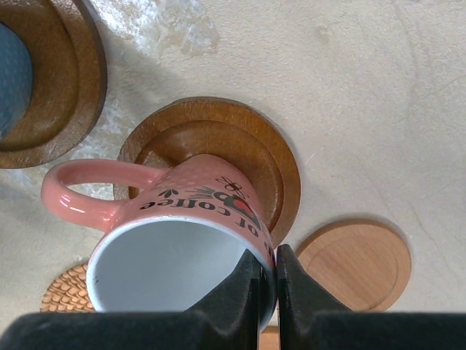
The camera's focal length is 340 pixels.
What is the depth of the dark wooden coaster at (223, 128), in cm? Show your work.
Actual span ~ 9.5 cm
Edge pixels: (150, 115), (299, 196)
Span in the image = sqrt((299 - 150)**2 + (196 - 115)**2) = 170 px
Distance = focal length * actual span / span in the image = 340 * 9.5 / 170 = 19.0 cm
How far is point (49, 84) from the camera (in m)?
0.17
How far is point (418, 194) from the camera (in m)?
0.23
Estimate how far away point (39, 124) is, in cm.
17.7
